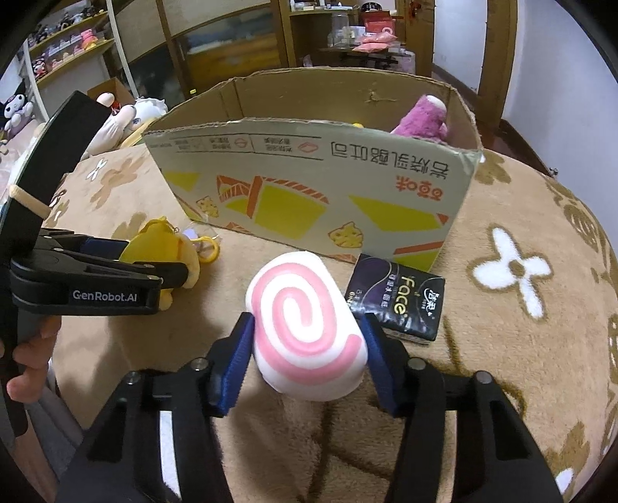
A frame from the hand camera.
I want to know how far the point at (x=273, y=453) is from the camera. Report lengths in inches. approx. 4.3 inches
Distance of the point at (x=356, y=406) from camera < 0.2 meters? yes
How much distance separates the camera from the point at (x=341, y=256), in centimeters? approx. 18.0 centimeters
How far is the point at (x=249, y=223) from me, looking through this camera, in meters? approx. 0.194 meters
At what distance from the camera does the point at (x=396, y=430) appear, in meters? approx. 0.109 meters
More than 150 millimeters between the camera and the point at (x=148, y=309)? no
